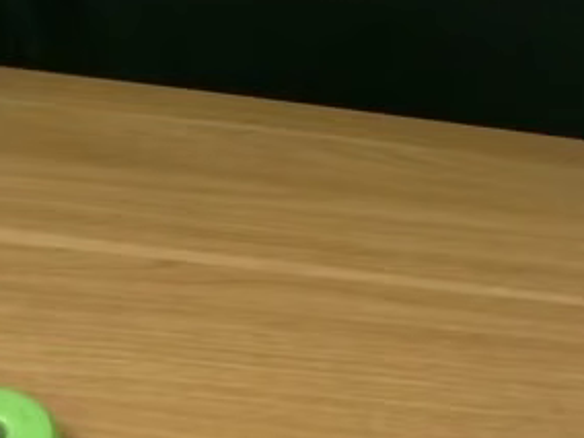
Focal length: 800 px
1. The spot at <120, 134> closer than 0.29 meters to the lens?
nope
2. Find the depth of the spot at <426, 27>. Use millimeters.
690
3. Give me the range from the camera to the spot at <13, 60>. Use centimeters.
71
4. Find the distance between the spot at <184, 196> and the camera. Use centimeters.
47
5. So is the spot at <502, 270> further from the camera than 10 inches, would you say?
yep
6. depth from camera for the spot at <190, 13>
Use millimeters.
684
